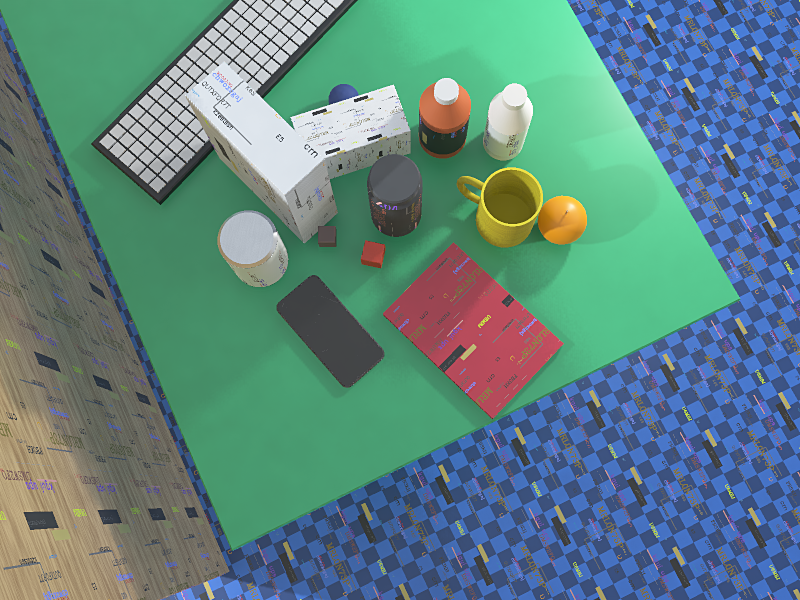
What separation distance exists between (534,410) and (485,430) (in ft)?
0.348

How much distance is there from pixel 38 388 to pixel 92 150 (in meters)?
0.334

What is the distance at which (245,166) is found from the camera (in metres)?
1.113

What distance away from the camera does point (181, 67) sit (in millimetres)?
1271

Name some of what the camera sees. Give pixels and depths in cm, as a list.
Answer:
- keyboard (162, 112): 125.8 cm
- jar (395, 195): 109.6 cm

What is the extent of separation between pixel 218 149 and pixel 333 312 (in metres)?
0.261

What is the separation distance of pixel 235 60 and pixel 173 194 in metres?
0.207

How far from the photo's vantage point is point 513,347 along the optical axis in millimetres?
1187

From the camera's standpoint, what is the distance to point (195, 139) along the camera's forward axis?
4.093 feet

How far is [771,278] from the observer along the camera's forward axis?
1.876 metres

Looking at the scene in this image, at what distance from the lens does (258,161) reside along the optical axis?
1045 mm

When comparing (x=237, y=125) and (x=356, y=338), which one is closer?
(x=237, y=125)

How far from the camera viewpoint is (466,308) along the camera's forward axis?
1199 mm

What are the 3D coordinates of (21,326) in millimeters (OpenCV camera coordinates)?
(-513, 36, 1238)

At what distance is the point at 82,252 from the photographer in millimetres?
1805

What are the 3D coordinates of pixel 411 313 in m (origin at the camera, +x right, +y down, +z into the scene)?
(0.015, 0.018, 1.199)

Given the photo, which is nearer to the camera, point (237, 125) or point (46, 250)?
point (237, 125)
